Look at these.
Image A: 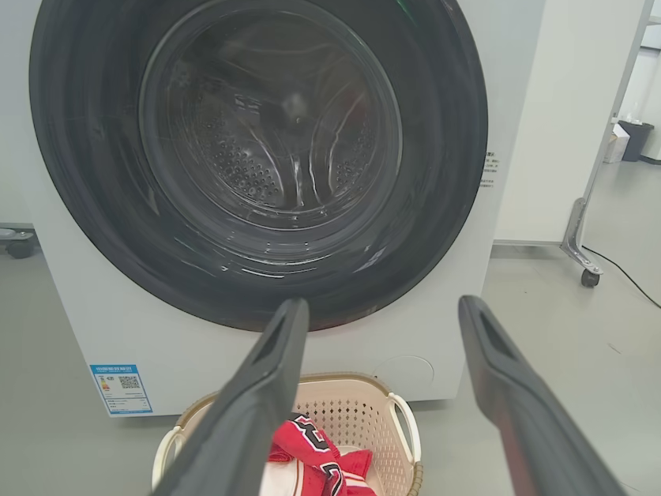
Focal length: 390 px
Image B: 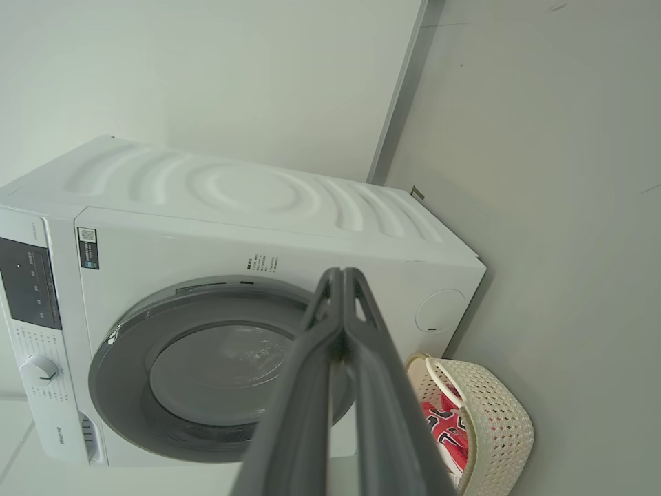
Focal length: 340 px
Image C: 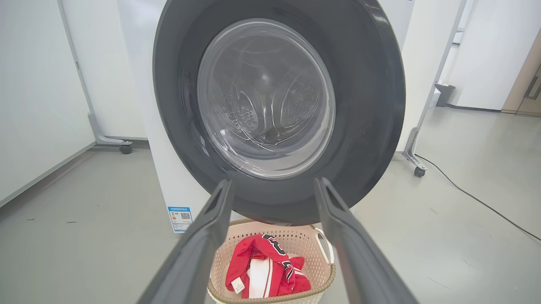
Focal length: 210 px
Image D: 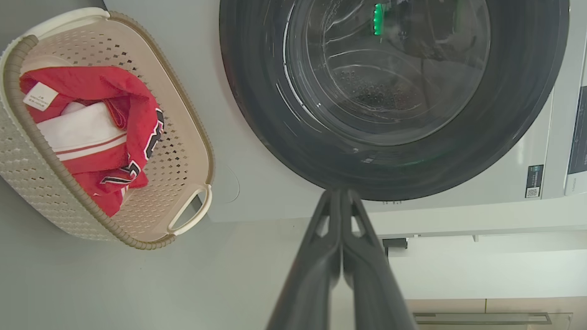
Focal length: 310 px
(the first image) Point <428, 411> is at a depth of 29.1 inches.
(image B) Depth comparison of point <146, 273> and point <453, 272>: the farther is point <453, 272>.
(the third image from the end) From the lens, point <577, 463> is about 17.1 inches away.
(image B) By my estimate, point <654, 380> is 14.8 inches from the camera.
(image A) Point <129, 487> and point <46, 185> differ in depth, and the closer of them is point <46, 185>.
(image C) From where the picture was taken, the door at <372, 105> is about 11.7 inches away.
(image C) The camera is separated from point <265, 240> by 20.3 inches.
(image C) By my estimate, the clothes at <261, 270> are 20.2 inches from the camera.
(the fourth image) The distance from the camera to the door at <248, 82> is 19.9 inches.
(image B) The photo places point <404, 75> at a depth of 42.3 inches.
